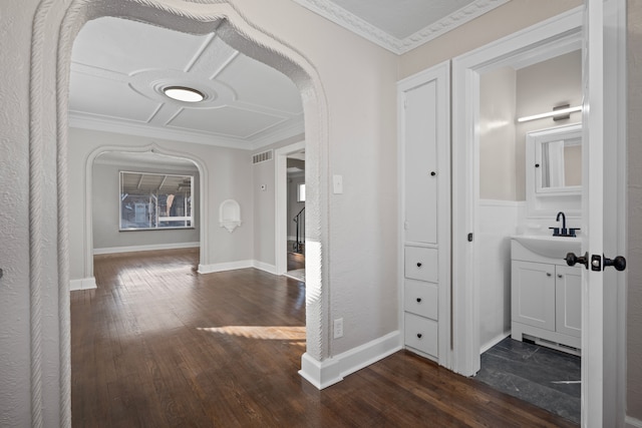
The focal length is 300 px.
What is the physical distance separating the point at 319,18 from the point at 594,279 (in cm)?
205

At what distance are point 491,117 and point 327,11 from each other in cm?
168

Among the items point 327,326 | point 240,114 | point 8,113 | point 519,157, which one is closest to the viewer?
point 8,113

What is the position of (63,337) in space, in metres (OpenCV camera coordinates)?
(-0.99, 0.48, 1.15)

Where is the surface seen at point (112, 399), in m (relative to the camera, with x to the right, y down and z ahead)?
(-1.28, 1.14, 1.83)

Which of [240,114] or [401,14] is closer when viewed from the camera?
[401,14]

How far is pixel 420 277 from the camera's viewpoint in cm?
233

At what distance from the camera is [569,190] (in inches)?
108

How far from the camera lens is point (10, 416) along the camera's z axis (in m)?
1.05

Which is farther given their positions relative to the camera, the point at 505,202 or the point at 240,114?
the point at 240,114

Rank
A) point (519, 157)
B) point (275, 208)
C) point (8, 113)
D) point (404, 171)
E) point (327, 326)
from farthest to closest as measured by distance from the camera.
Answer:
point (275, 208) → point (519, 157) → point (404, 171) → point (327, 326) → point (8, 113)

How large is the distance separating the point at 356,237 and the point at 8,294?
5.81 feet

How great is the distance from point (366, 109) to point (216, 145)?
418cm

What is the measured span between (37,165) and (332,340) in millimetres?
1783

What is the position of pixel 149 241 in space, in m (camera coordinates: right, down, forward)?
(-4.94, 0.78, 8.62)

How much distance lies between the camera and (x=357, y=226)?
219 cm

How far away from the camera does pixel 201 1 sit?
1.45m

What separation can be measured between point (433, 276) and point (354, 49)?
1780mm

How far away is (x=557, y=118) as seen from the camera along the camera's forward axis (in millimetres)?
2756

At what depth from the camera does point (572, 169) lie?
2.76m

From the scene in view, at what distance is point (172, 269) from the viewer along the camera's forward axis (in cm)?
600

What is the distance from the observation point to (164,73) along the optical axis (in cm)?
302

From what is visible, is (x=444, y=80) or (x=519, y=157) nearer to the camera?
(x=444, y=80)
